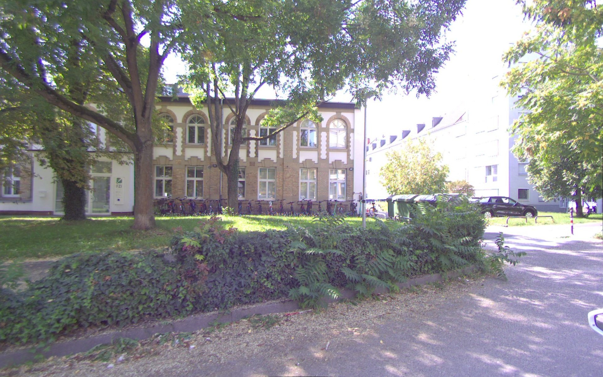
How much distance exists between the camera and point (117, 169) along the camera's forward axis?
61.8 ft

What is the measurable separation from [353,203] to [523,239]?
1062cm

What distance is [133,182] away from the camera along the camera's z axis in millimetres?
8514

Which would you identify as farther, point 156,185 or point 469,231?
point 156,185

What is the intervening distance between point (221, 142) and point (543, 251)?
60.6 ft

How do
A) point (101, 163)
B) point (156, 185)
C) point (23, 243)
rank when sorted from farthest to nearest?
point (156, 185)
point (101, 163)
point (23, 243)

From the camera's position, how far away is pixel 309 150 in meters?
21.9

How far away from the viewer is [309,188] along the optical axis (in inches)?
889

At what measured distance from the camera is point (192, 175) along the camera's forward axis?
21.5 meters

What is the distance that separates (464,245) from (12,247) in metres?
9.09

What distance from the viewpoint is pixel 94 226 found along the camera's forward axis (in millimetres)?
9289

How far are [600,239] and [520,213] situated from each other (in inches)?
401

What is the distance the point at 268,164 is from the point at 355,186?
20.8 ft

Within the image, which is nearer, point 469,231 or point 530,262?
point 469,231

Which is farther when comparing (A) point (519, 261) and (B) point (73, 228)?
(B) point (73, 228)

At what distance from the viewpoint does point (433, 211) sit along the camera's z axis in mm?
5685

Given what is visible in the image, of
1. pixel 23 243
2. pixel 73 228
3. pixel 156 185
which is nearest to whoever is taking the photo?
pixel 23 243

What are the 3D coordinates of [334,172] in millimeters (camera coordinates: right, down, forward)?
(2274, -1280, 22726)

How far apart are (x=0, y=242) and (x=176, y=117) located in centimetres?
1553

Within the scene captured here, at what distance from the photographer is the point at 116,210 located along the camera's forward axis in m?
18.8

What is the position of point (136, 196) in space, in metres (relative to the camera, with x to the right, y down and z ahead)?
(-4.64, 0.15, 8.55)

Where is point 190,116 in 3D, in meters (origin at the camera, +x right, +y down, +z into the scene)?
(-7.91, -4.94, 21.51)

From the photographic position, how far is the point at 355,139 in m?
22.0
